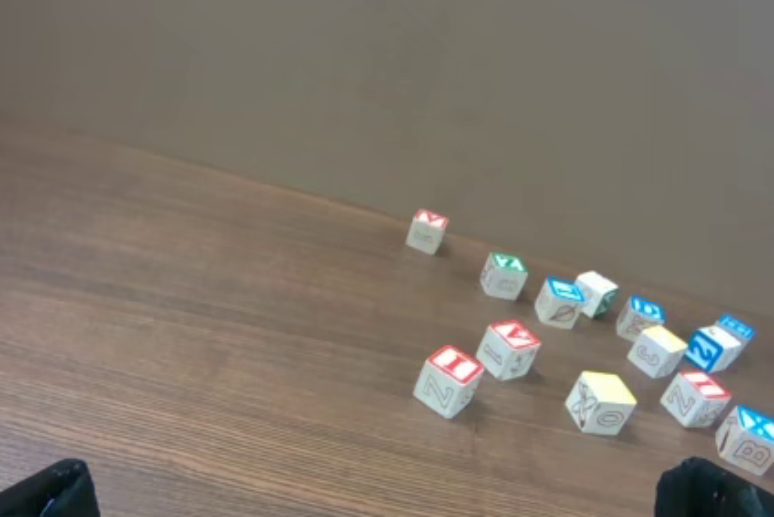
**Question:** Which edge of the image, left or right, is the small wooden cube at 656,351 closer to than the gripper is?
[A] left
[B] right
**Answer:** [B]

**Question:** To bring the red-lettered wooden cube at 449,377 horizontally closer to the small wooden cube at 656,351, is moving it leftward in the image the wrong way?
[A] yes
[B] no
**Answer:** [A]

